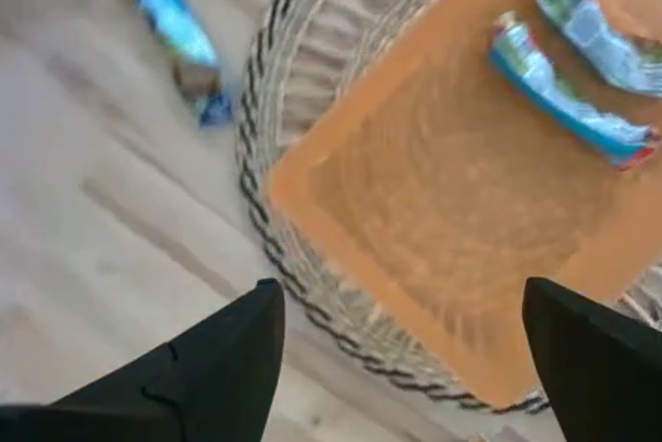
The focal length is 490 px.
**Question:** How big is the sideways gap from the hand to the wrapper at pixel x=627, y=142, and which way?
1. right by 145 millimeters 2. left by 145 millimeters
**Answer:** 1

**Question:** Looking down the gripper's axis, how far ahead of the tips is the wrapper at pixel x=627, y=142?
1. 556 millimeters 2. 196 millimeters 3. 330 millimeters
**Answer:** 2

